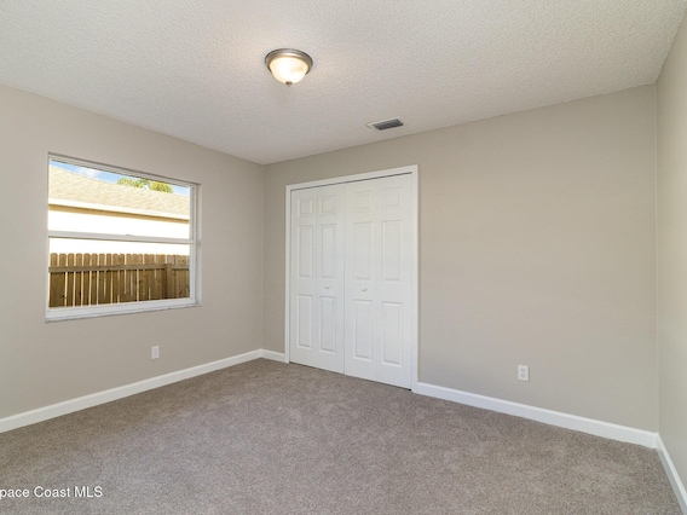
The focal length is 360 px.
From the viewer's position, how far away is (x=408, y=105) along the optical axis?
2.91 m

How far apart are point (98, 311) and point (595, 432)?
4085mm

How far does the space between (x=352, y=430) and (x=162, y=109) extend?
9.70 feet

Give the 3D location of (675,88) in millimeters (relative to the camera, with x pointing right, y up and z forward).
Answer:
(1848, 942, 2084)

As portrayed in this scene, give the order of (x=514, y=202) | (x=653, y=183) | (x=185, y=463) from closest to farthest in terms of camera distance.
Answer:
(x=185, y=463) → (x=653, y=183) → (x=514, y=202)

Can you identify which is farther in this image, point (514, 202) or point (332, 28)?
point (514, 202)

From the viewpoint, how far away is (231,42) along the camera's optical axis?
6.70ft

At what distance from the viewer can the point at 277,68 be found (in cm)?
220

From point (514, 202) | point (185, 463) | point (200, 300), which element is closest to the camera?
point (185, 463)

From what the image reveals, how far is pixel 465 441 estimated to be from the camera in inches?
98.8

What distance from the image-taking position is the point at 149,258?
11.6 ft

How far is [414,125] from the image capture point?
10.9ft

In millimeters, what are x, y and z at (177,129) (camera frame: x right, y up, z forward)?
(-1606, 1228, 3390)

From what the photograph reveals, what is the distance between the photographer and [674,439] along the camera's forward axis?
211cm

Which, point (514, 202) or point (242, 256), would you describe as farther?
point (242, 256)

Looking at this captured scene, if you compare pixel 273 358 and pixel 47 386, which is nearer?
pixel 47 386

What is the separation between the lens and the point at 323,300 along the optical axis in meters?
4.17

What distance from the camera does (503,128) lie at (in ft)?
10.1

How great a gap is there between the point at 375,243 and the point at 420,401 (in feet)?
5.15

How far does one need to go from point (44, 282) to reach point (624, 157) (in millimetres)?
4419

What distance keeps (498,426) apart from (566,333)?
87cm

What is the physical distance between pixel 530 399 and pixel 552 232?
1.33 m

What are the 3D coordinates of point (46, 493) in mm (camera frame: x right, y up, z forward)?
(-1563, -1243, 1822)
